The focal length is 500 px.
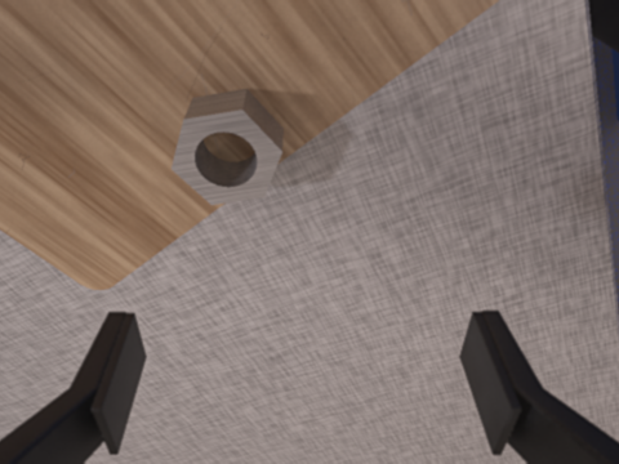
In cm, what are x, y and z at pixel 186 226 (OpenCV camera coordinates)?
(-5.9, -0.3, 23.8)

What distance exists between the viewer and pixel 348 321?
0.918ft

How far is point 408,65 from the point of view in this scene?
19.3 centimetres

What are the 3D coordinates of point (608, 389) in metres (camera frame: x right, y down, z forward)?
(0.184, 0.098, 0.320)

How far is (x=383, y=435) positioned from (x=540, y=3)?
0.917ft

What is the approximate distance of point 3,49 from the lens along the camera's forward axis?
0.18 m

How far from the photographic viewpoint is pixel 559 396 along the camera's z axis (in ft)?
1.06

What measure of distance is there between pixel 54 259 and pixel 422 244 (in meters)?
0.18

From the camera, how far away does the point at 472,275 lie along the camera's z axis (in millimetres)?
260

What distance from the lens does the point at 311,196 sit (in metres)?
0.23

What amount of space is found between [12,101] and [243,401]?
22.0 centimetres

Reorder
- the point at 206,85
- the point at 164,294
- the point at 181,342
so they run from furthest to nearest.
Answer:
1. the point at 181,342
2. the point at 164,294
3. the point at 206,85

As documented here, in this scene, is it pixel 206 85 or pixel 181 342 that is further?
pixel 181 342

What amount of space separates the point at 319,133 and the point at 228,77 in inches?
1.68

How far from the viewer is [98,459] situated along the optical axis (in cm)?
36.8

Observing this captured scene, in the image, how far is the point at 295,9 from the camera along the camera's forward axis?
0.18m
